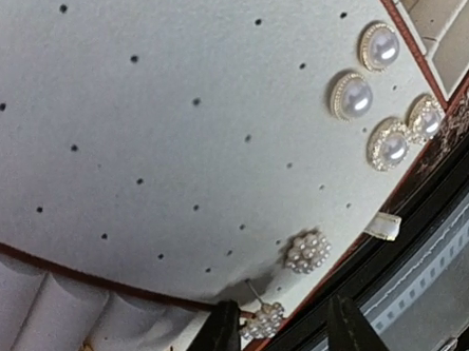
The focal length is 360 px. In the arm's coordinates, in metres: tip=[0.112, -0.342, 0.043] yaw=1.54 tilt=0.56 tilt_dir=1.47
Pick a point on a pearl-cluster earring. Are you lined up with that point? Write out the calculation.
Pearl-cluster earring: pixel (307, 254)
Going straight down, the gripper lands at: (284, 314)
Offset right in the image ≈ 0.012 m
Offset up in the image ≈ 0.013 m
Image right, in the arm's axes = (cos(yaw), sin(yaw)) = (cos(1.54), sin(1.54)) = (0.031, 1.000)
Image up, in the arm's axes = (-sin(yaw), cos(yaw)) = (-1.000, 0.031)
Move = offset right × image right + offset up × image up = 0.012 × (0.031, 1.000) + 0.013 × (-1.000, 0.031) = (-0.013, 0.012) m
New position = tip + move = (0.112, -0.342) + (-0.013, 0.012) = (0.099, -0.330) m
Length of the move = √((-0.013)² + 0.012²) = 0.018 m
Lined up (within 0.02 m)? 0.018 < 0.02, so yes
